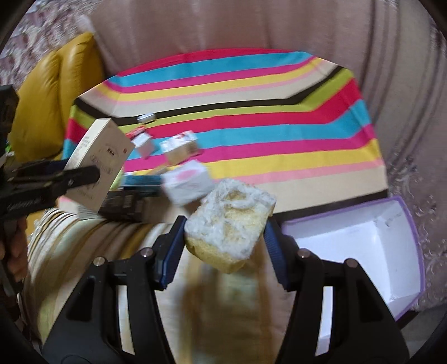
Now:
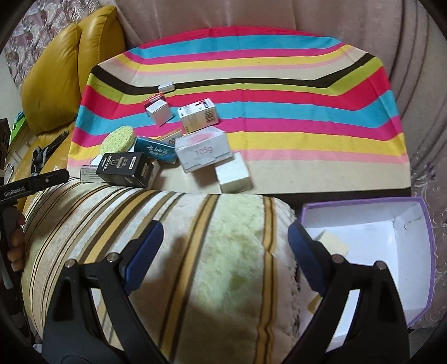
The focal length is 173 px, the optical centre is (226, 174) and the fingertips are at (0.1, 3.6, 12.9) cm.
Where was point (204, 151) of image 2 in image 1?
[192, 187]
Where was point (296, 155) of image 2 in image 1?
[274, 177]
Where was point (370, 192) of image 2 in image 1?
[347, 201]
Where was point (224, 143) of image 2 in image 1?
[208, 178]
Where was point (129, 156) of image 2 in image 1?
[122, 195]
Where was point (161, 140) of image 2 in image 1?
[149, 176]
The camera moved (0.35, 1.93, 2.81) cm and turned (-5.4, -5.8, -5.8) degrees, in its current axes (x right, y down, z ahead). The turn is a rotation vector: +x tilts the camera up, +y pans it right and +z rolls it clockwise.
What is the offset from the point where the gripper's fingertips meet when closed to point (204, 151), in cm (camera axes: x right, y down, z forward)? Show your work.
In image 1: (192, 187)
Lens distortion: small
Without the rotation = (192, 187) rotated by (5.4, 5.8, 5.8) degrees = (210, 168)
Disparity in y = 168 - 151 = 17 px
Pixels from centre = 168 - 174 = -6 px
Depth = (focal length · move down - pixels from centre · move ahead) / disparity = (173 · 1.93 - (-6) · 2.81) / 17 = (333.89 - (-16.86)) / 17 = 350.75 / 17 = 20.6 cm
Right of the camera = (x - centre x) · depth / focal length = (204 - 226) · 20.6 / 173 = -2.6 cm
Down from the camera = (y - centre y) · depth / focal length = (151 - 174) · 20.6 / 173 = -2.7 cm
Offset = (right, down, depth) - fingertips = (-2.6, -2.7, 20.6) - (0.1, 3.6, 12.9) = (-2.7, -6.3, 7.7) cm
If I closed now, would that point be between the fingertips? no
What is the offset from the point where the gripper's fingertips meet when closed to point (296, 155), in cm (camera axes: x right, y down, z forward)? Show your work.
In image 1: (274, 177)
Lens distortion: too large to triangulate
Depth ≈ 26.3 cm
Right of the camera ≈ 11.5 cm
Down from the camera ≈ -3.1 cm
Offset = (right, down, depth) - fingertips = (11.5, -3.1, 26.3) - (0.1, 3.6, 12.9) = (11.4, -6.7, 13.4) cm
If I closed now, would that point be between the fingertips? no
